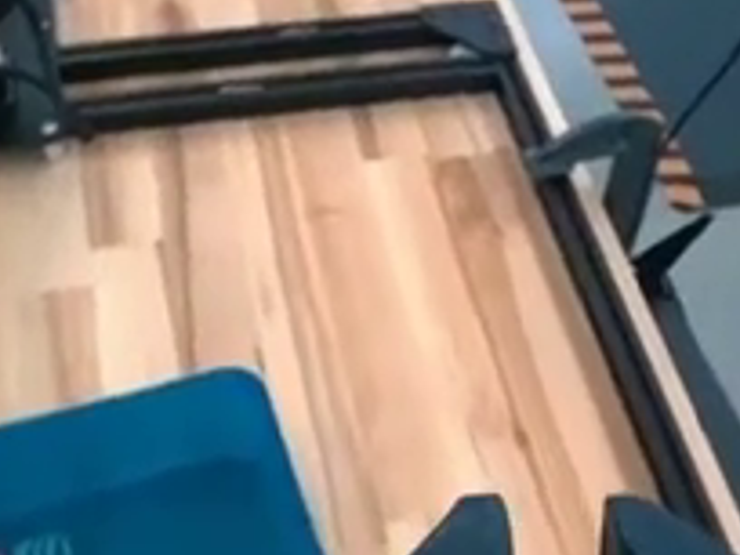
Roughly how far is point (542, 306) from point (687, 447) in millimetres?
134

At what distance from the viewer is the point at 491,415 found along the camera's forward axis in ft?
2.26

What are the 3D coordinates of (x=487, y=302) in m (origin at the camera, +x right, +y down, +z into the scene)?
(0.076, 0.017, 0.743)

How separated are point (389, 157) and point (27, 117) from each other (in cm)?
24.1

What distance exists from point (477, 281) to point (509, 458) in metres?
0.13

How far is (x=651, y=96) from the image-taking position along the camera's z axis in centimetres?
222.5

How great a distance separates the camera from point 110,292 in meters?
0.74

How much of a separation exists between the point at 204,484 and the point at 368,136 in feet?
0.97

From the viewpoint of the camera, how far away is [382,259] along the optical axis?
764 millimetres

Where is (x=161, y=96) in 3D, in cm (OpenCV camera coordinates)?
(-14.2, -12.4, 83.4)

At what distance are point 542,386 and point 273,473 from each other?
172mm

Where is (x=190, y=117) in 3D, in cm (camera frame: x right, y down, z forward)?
(-12.2, -10.9, 83.5)

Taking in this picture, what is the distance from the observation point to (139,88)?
0.84 metres

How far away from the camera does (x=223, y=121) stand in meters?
0.84

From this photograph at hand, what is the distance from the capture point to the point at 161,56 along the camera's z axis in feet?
2.81

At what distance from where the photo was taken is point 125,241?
2.509 ft

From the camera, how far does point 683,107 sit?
2211 millimetres
